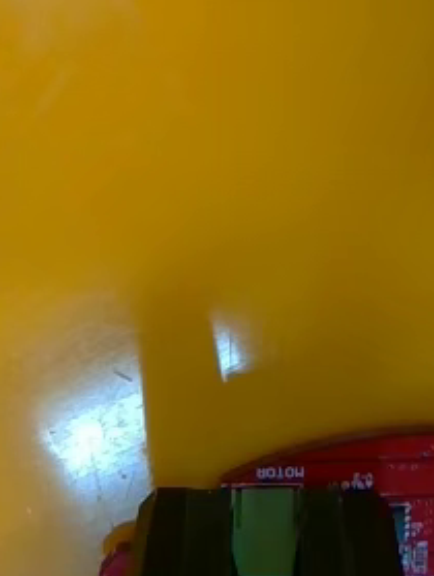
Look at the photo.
How far is the surface at (432, 118) from where the picture was taken? Answer: 8.3 cm.
How far from the camera would you say the surface at (261, 321) is? Answer: 9.6 cm.
what is distance of the surface at (393, 157) to the camera Answer: 8.5 cm.
From where this photo was taken, how far away is the surface at (311, 207)? Answer: 8.8 cm.
What distance is the surface at (259, 7) from the camera at? Answer: 7.5 cm.
distance the surface at (418, 58) and the surface at (261, 321) Answer: 3.5 cm.
Can you tell how far the surface at (205, 422) is from the camera? Answer: 10.5 cm.
